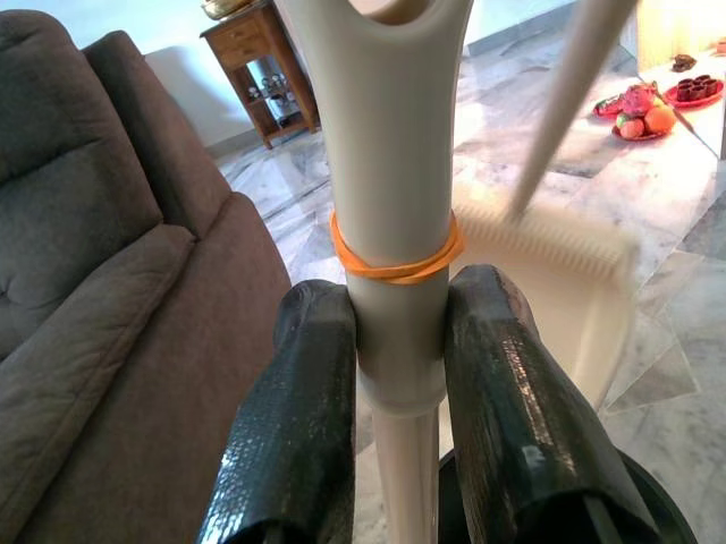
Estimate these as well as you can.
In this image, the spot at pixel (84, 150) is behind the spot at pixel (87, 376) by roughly 18.8 cm.
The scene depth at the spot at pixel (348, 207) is 7.9 cm.
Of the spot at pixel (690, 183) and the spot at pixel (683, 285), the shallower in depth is the spot at pixel (683, 285).
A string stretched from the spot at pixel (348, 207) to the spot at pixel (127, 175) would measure 91.4 cm.
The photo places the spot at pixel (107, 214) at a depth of 84.6 cm.
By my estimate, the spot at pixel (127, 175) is 85.8 cm from the camera.
